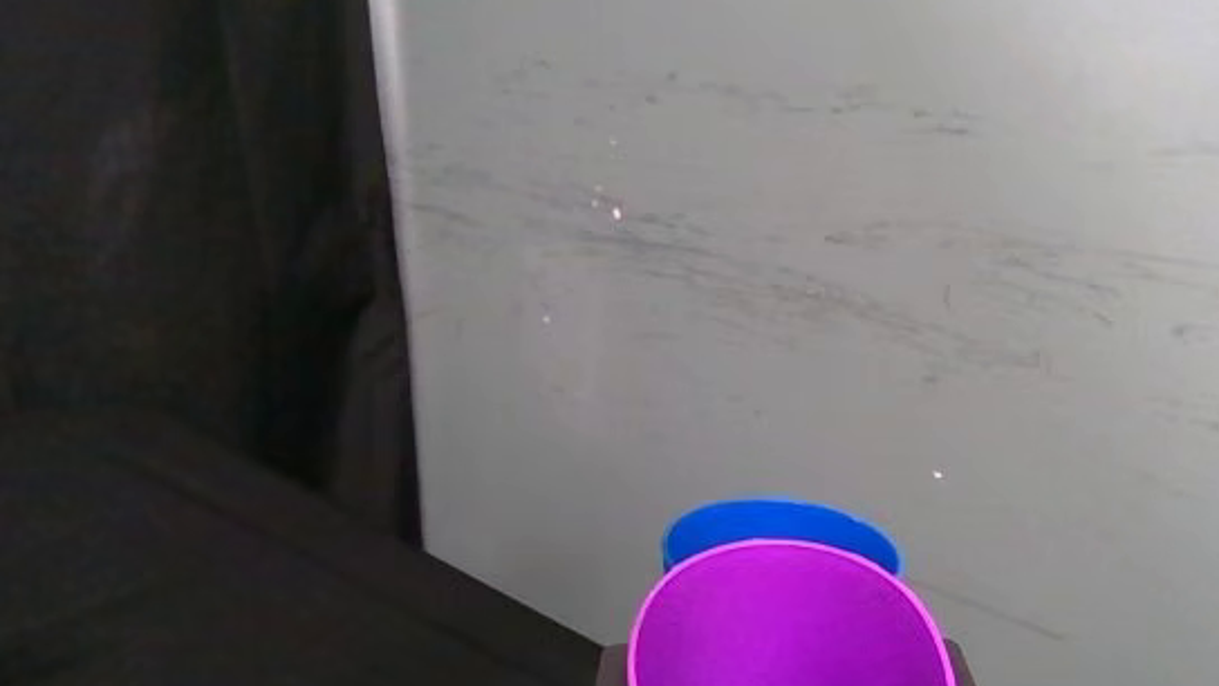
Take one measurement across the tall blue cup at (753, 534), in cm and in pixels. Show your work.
Real size ≈ 6.2 cm
Endpoints: (666, 533), (886, 537)
Apparent size = √((886 - 666)² + (537 - 533)²) = 220 px
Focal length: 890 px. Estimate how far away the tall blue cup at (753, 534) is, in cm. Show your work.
Depth = focal length × real size / apparent size = 890 × 6.2 / 220 = 25.1 cm
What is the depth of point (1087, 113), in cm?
52.5
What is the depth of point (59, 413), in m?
0.716
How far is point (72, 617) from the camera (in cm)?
46.6
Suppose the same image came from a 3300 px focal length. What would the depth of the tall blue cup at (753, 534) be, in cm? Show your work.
Depth = focal length × real size / apparent size = 3300 × 6.2 / 220 = 93.0 cm
